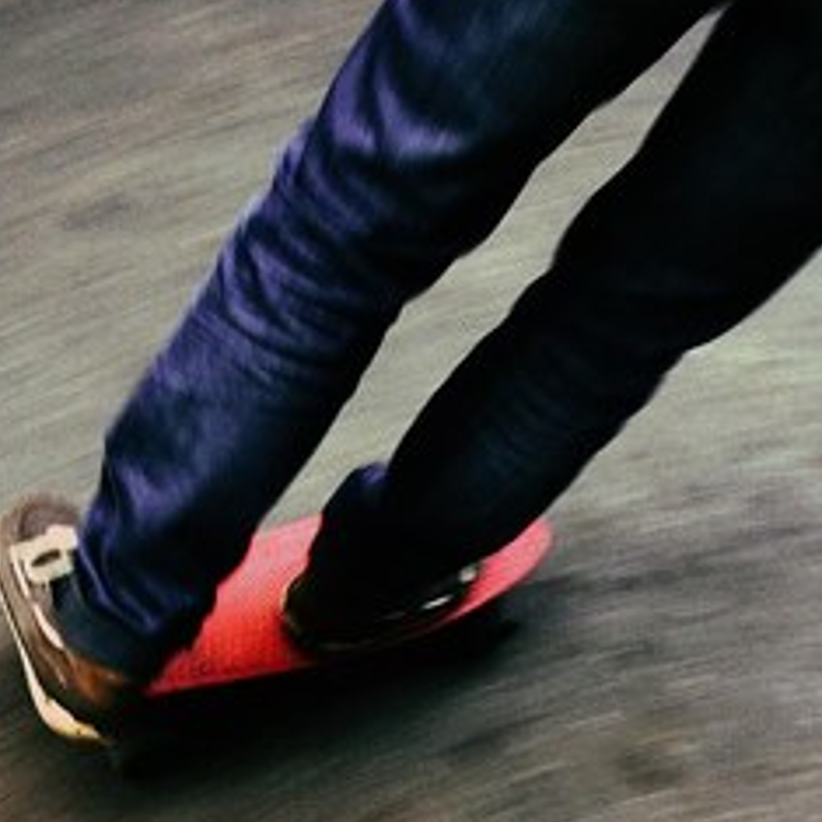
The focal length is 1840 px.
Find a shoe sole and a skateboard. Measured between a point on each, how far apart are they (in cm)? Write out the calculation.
Shoe sole: at (12, 620), depth ≈ 191.9 cm
Skateboard: at (267, 638), depth ≈ 197.5 cm
Offset across the image ≈ 26.3 cm
Depth offset = 197.5 - 191.9 = 5.6 cm
Straight-line distance = √(offset across the image² + depth offset²) = √(26.3² + 5.6²) = 26.9 cm
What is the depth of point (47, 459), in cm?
231.5
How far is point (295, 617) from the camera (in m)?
1.963
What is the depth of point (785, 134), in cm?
148.1
